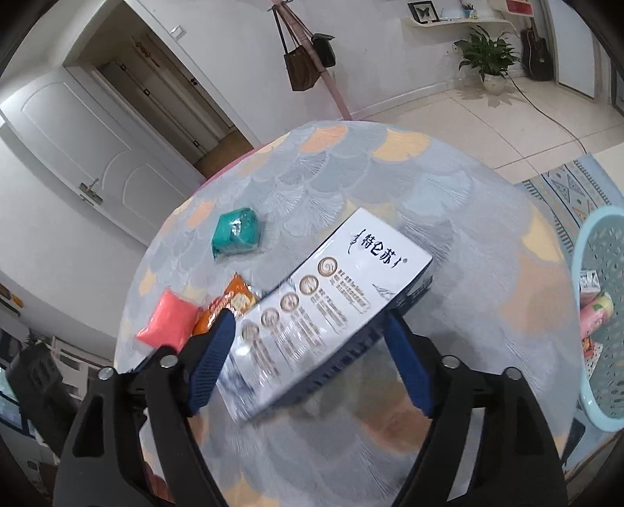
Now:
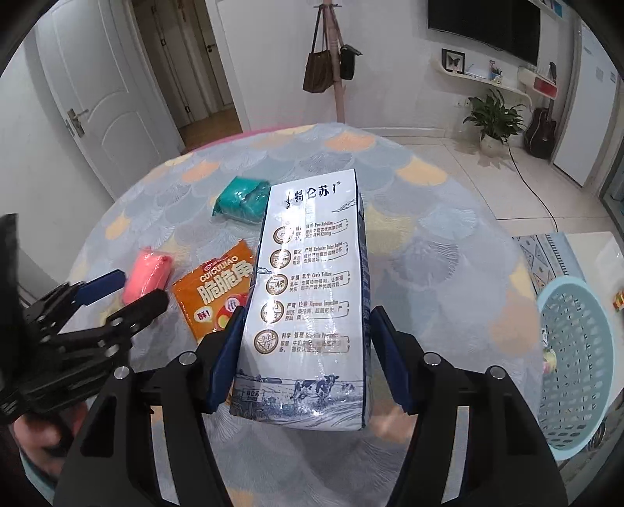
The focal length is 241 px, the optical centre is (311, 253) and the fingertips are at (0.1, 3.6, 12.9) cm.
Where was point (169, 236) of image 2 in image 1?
[186, 282]
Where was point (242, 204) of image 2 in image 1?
[232, 237]
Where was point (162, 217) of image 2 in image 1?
[178, 265]
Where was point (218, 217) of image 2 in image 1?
[220, 256]
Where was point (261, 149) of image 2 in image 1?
[246, 176]
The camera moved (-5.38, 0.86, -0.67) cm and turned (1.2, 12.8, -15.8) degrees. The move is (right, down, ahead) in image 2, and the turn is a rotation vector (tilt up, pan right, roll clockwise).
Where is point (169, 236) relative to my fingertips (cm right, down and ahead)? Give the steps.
In image 1: (186, 282)
Lens distortion: noticeable, but triangulation still works here
Corrected for the turn = (186, 282) rotated by (-1.2, -12.8, 15.8) degrees = (103, 243)
Shift in x = 103 - 169 = -66 px
Pixels from centre = 103 - 311 = -208 px
Depth = (focal length × move right - pixels from centre × move ahead) / shift = (241 × (-5.38) - (-208) × (-0.67)) / (-66) = (-1296.58 - 139.36) / (-66) = -1435.94 / (-66) = 21.8 cm
Right of the camera ≈ -14.8 cm
Down from the camera ≈ -1.7 cm
Offset = (right, down, depth) - fingertips = (-14.8, -1.7, 21.8) - (0.1, 3.6, 12.9) = (-14.9, -5.3, 8.9) cm
Between the fingers? no
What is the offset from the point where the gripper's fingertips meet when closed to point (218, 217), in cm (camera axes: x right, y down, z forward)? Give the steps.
In image 1: (220, 256)
Lens distortion: small
Corrected for the turn = (220, 256) rotated by (-1.2, -12.8, 15.8) degrees = (155, 226)
Shift in x = 155 - 218 = -63 px
Pixels from centre = 155 - 311 = -156 px
Depth = (focal length × move right - pixels from centre × move ahead) / shift = (241 × (-5.38) - (-156) × (-0.67)) / (-63) = (-1296.58 - 104.52) / (-63) = -1401.1 / (-63) = 22.2 cm
Right of the camera ≈ -9.1 cm
Down from the camera ≈ -3.6 cm
Offset = (right, down, depth) - fingertips = (-9.1, -3.6, 22.2) - (0.1, 3.6, 12.9) = (-9.2, -7.2, 9.3) cm
Between the fingers? no
